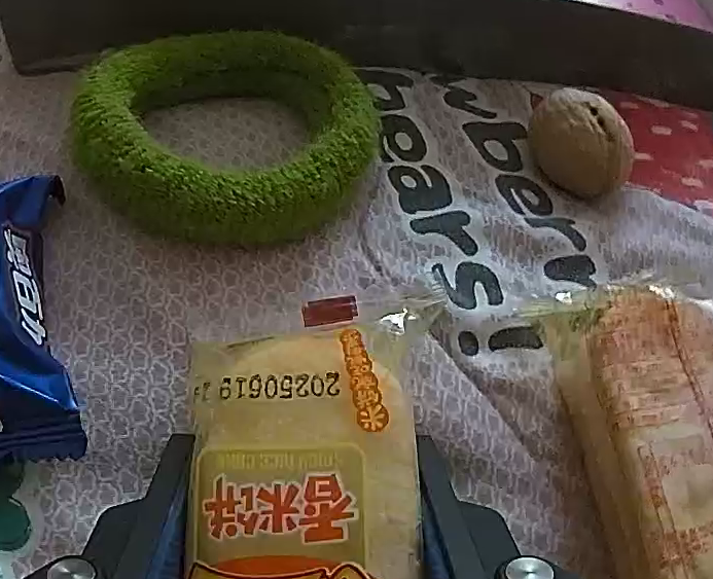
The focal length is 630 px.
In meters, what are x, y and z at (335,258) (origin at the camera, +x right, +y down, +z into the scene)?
(-0.005, -0.007, 0.152)

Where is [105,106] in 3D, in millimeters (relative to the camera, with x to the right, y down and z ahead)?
(-60, -44, 140)

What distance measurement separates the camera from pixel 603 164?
0.17 m

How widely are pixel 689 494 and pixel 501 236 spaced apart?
83mm

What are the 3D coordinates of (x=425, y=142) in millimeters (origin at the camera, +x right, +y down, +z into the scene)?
(21, -43, 184)

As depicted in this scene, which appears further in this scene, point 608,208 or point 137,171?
point 608,208

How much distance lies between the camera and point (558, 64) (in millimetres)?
205

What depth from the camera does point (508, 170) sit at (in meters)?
0.18

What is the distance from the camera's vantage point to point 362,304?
144 millimetres

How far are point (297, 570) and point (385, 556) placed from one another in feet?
0.04

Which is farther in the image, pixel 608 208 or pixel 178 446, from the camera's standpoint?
pixel 608 208

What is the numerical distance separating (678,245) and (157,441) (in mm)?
152

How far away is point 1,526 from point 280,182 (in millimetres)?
96

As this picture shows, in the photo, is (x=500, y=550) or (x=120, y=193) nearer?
(x=500, y=550)

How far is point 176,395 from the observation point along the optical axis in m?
0.13

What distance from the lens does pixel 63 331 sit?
0.425 ft

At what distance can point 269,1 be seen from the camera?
0.565 ft

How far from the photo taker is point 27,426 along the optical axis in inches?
4.16

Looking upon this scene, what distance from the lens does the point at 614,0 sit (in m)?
0.24

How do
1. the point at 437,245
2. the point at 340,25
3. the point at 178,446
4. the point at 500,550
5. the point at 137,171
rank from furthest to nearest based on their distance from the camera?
1. the point at 340,25
2. the point at 437,245
3. the point at 137,171
4. the point at 178,446
5. the point at 500,550

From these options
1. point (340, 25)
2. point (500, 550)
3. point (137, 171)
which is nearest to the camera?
point (500, 550)

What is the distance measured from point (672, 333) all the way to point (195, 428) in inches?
3.89
